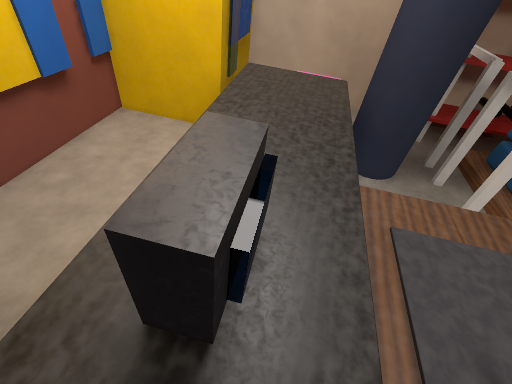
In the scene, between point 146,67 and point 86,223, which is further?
point 146,67

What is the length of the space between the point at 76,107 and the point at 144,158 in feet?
3.019

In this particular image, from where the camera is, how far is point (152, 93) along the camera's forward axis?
3.240m

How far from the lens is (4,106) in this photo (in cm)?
210.9

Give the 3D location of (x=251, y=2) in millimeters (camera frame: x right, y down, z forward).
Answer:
(-56, -2363, 3312)

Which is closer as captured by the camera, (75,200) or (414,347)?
(414,347)

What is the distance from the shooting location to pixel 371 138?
2.638 metres

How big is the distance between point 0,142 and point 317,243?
2.628 meters

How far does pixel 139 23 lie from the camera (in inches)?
108.58

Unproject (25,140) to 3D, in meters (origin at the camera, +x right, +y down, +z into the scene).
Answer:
(-2.029, -0.453, 2.338)

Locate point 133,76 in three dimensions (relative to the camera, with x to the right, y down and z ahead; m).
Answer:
(-1.454, -1.371, 3.152)

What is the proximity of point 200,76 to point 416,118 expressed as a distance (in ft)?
7.342

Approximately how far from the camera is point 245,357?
0.691m

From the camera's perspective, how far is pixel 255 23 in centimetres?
379.6

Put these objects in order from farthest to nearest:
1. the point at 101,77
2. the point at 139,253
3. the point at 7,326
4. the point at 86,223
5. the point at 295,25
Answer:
the point at 295,25, the point at 101,77, the point at 86,223, the point at 7,326, the point at 139,253

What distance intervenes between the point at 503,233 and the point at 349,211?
724 millimetres

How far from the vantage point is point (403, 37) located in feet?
6.886

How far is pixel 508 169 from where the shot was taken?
6.675ft

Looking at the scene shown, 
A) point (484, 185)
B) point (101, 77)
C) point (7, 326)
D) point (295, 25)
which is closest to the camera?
point (7, 326)

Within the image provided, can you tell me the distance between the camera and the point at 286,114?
1.799 meters

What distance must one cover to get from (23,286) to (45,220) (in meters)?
0.555

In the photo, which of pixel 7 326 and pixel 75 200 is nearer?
pixel 7 326

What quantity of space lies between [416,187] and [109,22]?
12.250 feet
